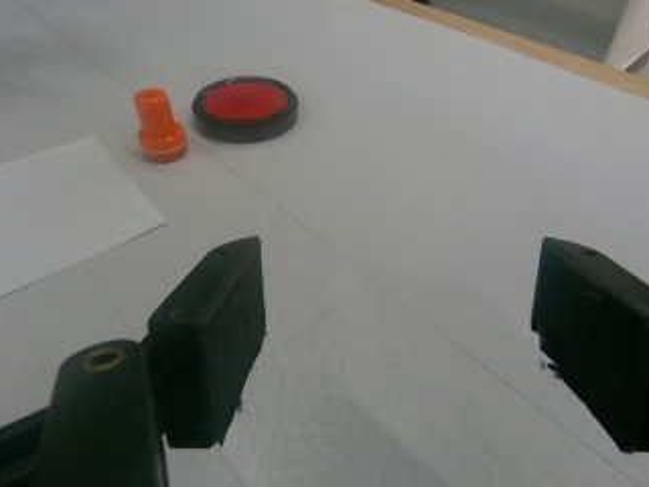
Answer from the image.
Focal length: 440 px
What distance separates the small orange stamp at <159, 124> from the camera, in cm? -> ~25.5 cm
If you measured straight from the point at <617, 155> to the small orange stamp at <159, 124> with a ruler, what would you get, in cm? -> ~28.5 cm
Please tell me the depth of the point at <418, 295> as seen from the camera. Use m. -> ~0.194 m
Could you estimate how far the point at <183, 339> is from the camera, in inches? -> ~2.7 in
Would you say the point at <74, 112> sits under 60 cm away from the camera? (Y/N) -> Y
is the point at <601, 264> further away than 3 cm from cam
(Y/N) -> Y
